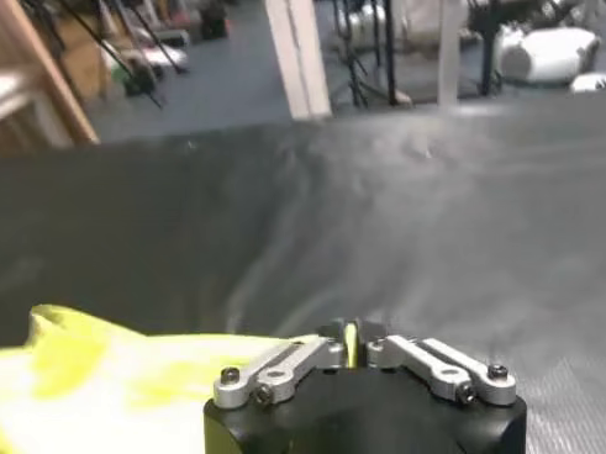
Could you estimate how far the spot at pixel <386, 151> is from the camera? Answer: 51 cm.
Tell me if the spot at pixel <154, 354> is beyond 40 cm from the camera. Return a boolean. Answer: False
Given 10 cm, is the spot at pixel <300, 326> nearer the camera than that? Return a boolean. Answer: False
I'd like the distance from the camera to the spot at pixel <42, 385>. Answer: 28 cm.
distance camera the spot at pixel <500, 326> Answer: 26 cm.
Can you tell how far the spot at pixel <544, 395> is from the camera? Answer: 22 cm.
